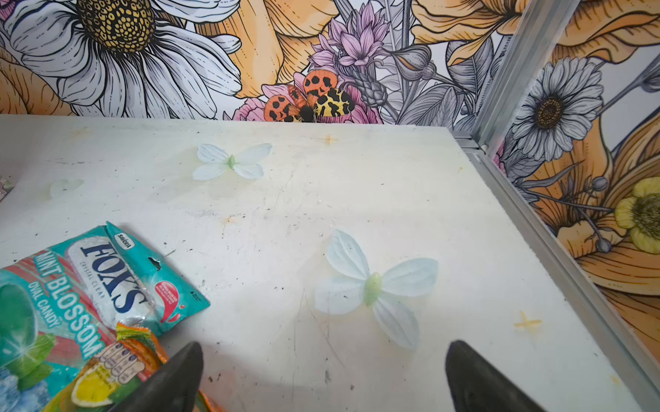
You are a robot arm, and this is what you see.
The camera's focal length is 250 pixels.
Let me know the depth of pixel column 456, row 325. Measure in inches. 7.6 inches.
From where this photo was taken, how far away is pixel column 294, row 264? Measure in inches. 8.9 inches.
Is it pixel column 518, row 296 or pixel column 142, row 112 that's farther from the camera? Pixel column 142, row 112.
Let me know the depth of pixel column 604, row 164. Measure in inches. 11.0 inches.
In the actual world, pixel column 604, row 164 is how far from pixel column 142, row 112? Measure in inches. 25.5 inches.
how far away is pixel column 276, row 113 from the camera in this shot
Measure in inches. 17.0 inches.
